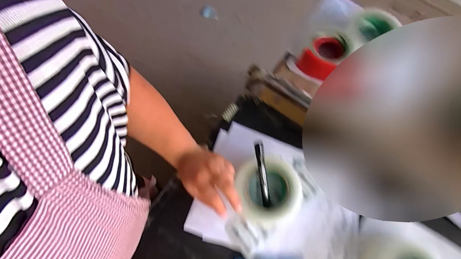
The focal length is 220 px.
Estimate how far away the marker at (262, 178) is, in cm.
40.6
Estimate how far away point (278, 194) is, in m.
0.388
